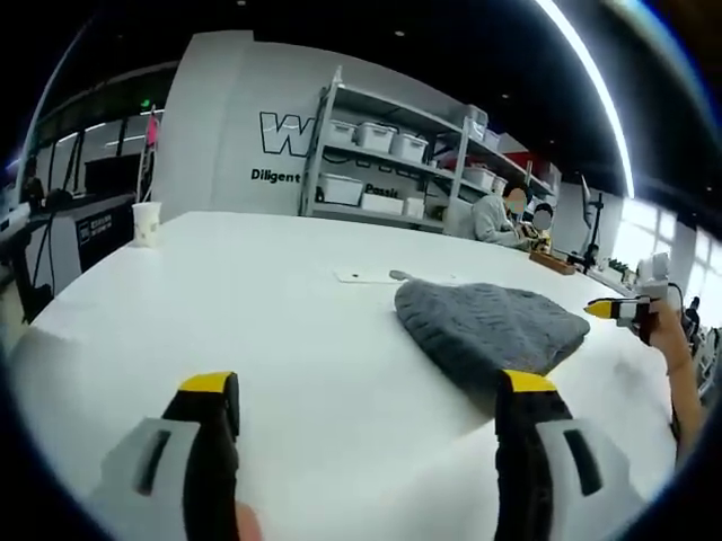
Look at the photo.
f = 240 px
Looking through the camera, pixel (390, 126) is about 2482 millimeters away.
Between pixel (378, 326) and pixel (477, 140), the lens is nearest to pixel (378, 326).
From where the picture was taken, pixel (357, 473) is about 99 millimeters away.
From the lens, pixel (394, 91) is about 2336 millimeters away.
